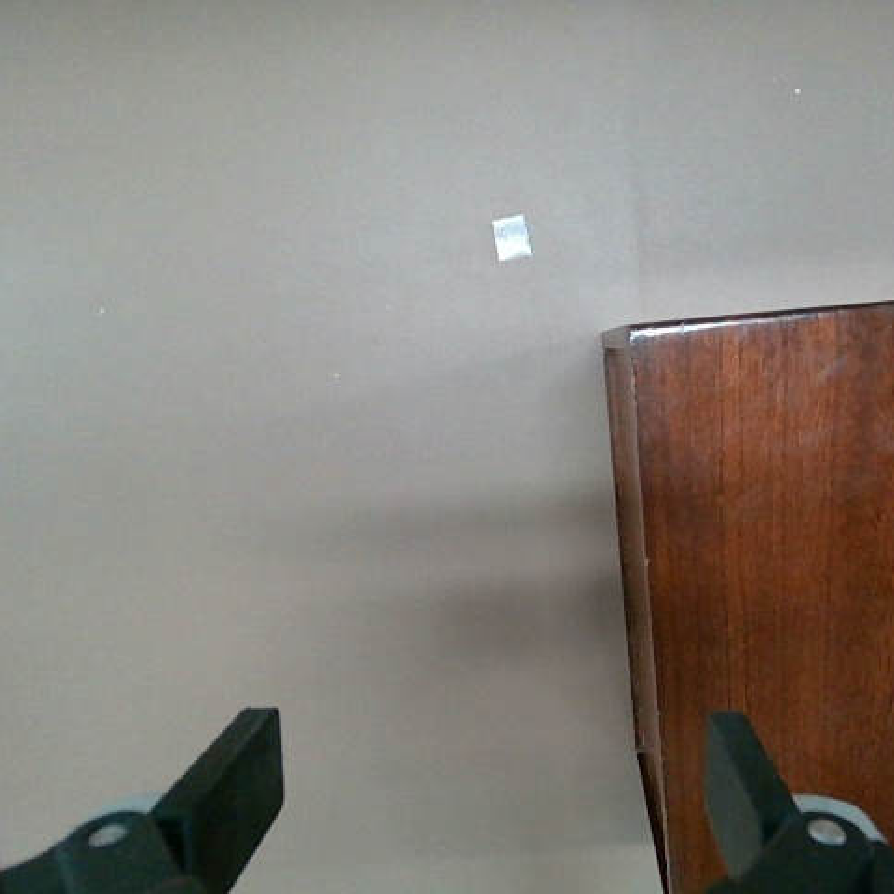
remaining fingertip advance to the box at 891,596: 18.3 centimetres
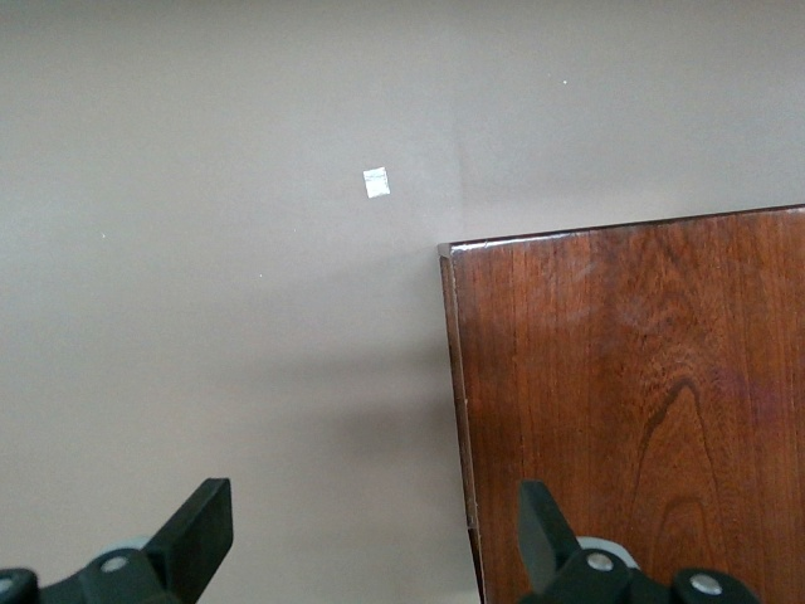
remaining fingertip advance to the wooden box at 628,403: 18.1 centimetres
